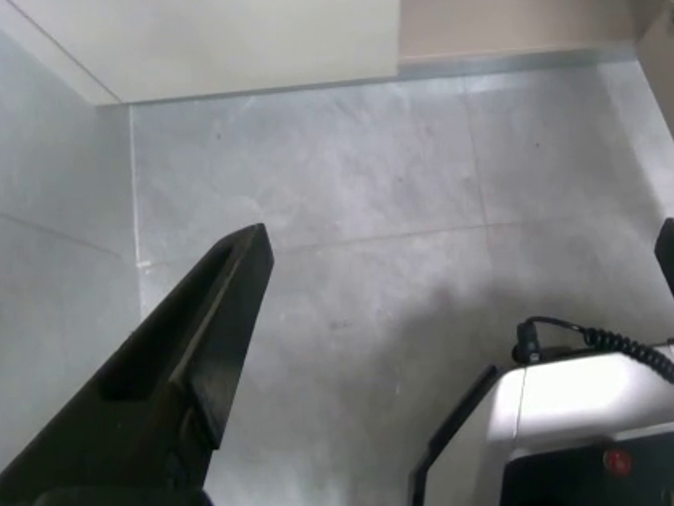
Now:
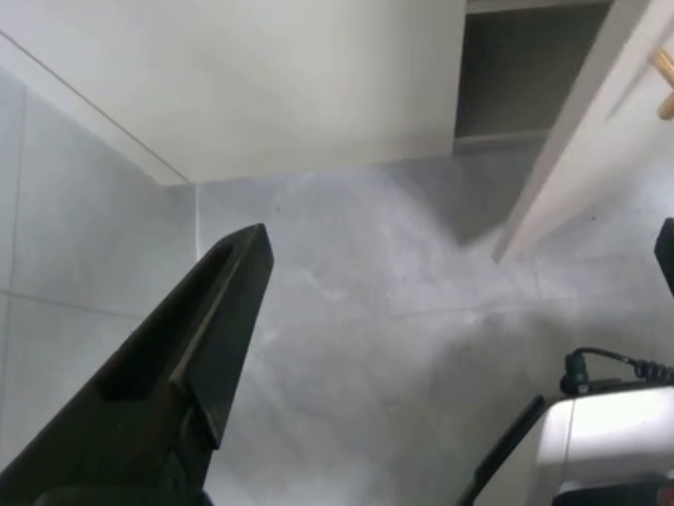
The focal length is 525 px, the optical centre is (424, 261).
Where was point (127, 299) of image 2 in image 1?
[56, 217]
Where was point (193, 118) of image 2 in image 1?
[119, 18]
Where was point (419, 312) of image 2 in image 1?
[367, 238]
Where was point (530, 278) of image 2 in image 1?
[476, 203]
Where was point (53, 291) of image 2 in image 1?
out of view
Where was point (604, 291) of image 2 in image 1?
[548, 215]
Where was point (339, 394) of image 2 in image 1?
[288, 321]
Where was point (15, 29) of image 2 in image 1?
out of view
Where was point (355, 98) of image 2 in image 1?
[292, 1]
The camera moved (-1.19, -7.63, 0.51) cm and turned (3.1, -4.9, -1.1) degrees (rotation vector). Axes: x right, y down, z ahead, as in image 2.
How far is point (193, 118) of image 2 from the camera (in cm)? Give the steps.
In image 1: (119, 18)
Lens distortion: small
Without the rotation = (119, 18) rotated by (-3.1, 4.9, 1.1) degrees = (186, 56)
Shift in y = 56 − 118 = -62 px
Pixels from centre = 56 − 261 = -205 px
Depth = (focal length × move down − pixels from centre × move ahead) / shift = (525 × (-7.63) − (-205) × 0.51) / (-62) = (-4005.75 − (-104.55)) / (-62) = -3901.2 / (-62) = 62.9 cm
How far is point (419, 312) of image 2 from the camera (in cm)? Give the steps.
In image 1: (367, 238)
Lens distortion: small
Without the rotation = (367, 238) rotated by (-3.1, 4.9, 1.1) degrees = (412, 266)
Shift in y = 266 − 312 = -46 px
Pixels from centre = 266 − 261 = 5 px
Depth = (focal length × move down − pixels from centre × move ahead) / shift = (525 × (-7.63) − 5 × 0.51) / (-46) = (-4005.75 − 2.55) / (-46) = -4008.3 / (-46) = 87.1 cm
